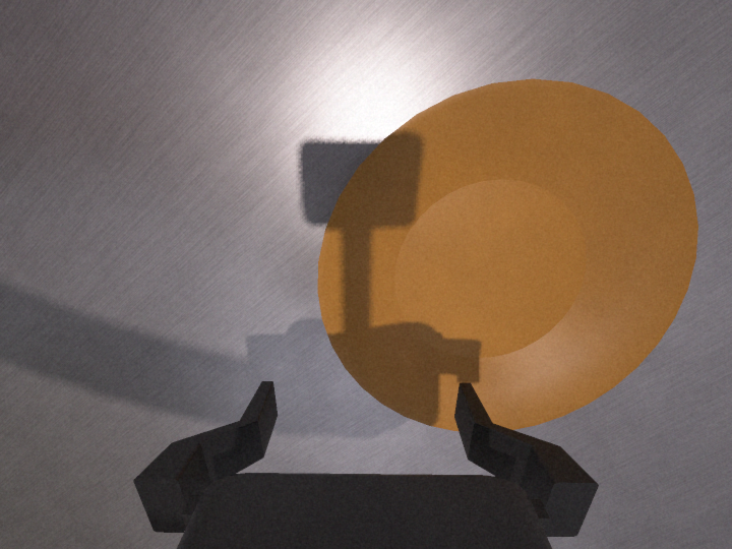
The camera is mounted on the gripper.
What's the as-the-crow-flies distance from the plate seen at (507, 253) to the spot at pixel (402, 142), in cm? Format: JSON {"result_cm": 8.0}
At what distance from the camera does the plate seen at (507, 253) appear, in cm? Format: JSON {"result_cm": 16.8}
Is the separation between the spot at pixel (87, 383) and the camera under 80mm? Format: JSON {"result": false}
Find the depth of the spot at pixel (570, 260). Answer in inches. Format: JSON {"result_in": 6.7}
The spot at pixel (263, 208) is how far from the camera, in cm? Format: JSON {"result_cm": 16.5}
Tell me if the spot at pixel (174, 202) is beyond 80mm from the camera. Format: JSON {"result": true}
